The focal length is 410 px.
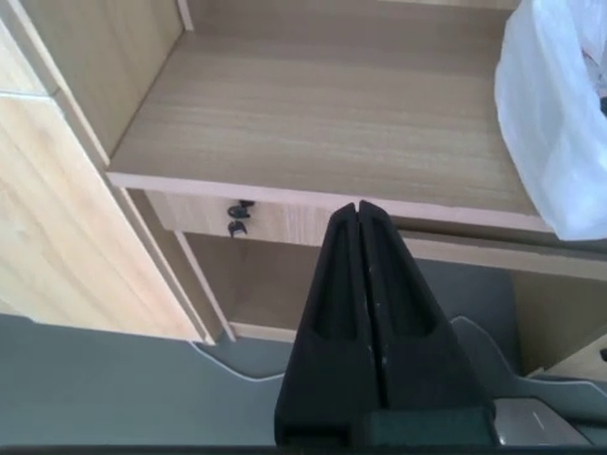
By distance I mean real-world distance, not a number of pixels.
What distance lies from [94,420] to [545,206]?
102.1 cm

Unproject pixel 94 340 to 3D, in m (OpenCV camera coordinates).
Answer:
(-0.539, 0.291, 1.072)

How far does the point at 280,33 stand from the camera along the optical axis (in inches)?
25.73

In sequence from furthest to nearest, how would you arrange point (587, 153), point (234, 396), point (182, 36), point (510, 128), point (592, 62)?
point (234, 396)
point (182, 36)
point (592, 62)
point (510, 128)
point (587, 153)

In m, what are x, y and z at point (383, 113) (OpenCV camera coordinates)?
(0.104, -0.149, 0.541)

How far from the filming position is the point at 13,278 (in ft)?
2.580

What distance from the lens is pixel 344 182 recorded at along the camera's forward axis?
47.5 centimetres

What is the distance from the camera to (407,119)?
1.753ft

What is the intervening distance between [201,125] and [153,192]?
4.11 inches

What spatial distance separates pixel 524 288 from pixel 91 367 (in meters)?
1.107

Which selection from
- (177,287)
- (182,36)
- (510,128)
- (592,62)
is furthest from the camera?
(177,287)

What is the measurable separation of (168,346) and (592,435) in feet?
3.365

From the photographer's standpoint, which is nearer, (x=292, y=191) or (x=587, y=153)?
(x=587, y=153)

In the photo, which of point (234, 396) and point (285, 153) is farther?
point (234, 396)

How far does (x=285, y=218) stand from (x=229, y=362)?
626 mm

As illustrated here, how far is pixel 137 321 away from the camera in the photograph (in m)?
0.901

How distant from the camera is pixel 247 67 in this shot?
600 mm

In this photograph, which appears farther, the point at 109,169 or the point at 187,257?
the point at 187,257

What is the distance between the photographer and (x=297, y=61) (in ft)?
2.000

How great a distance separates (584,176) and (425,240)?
208 mm

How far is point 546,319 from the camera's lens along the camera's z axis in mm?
904

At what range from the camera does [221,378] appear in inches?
39.60

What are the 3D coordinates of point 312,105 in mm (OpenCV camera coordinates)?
(12, -161, 550)
